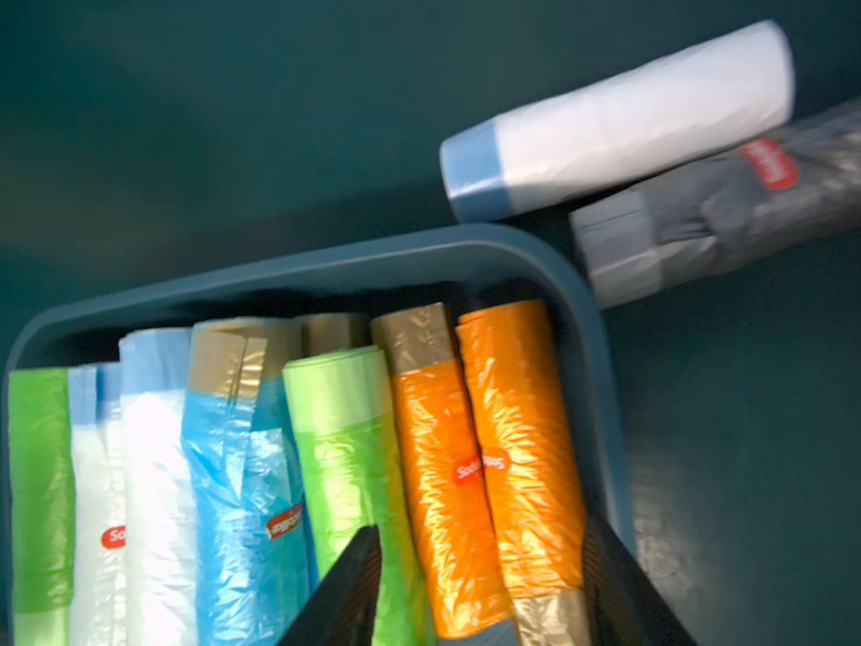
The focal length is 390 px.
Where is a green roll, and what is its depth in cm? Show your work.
Pixel: (339, 391)
Edge pixels: (312, 535), (408, 518)
Apparent size = sqrt((408 - 312)**2 + (535 - 518)**2) = 97 px
Actual size ~ 4.4 cm
Depth = focal length * actual size / apparent size = 390 * 4.4 / 97 = 17.7 cm
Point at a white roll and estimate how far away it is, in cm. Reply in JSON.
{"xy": [606, 134], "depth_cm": 18.1}
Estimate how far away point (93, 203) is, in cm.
32.7
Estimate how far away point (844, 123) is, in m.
0.156
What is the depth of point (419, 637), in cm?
18.1
